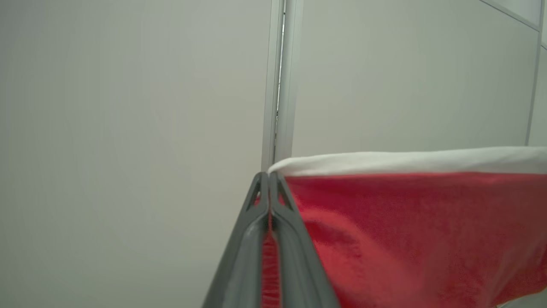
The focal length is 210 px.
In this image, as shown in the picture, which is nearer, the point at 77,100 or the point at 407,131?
the point at 77,100

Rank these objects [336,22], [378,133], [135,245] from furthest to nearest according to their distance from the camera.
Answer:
[378,133], [336,22], [135,245]

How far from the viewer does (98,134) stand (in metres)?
0.361

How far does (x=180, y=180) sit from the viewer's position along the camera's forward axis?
42.4cm

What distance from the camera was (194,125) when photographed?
42.0cm

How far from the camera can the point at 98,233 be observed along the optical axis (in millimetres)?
380

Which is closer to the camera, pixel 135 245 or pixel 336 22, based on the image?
pixel 135 245

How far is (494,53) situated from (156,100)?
0.977 metres

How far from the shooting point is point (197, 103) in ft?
1.365

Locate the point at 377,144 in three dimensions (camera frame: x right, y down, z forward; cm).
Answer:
(29.1, -5.5, 58.7)

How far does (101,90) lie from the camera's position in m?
0.353

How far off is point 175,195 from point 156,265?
0.506ft

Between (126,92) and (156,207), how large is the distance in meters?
0.222

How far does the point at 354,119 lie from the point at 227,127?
0.328m

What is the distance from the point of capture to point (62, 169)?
34.7 centimetres

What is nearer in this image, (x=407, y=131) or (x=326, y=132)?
(x=326, y=132)

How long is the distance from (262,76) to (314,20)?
7.29 inches

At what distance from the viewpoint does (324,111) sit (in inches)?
20.25

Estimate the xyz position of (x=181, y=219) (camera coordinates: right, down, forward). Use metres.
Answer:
(-0.194, 0.116, 0.436)

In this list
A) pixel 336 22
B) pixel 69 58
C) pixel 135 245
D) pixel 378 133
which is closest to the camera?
pixel 69 58

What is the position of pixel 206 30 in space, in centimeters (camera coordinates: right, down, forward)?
(-13.3, -26.0, 40.1)

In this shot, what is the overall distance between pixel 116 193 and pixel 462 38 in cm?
96.8

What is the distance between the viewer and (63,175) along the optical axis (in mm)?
348
